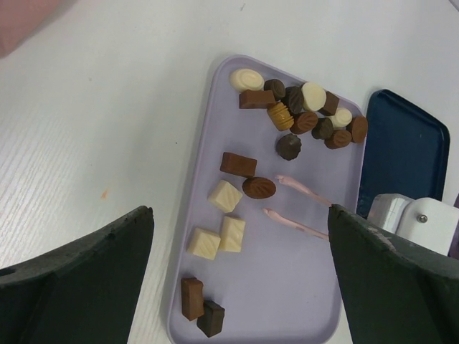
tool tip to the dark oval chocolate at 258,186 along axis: 11.7 centimetres.
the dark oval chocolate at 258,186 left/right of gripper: Right.
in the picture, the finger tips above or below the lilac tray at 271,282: Above.
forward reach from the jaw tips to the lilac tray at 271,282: 4.6 centimetres.
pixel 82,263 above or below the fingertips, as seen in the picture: Below.
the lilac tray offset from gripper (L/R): 3.3 centimetres right.
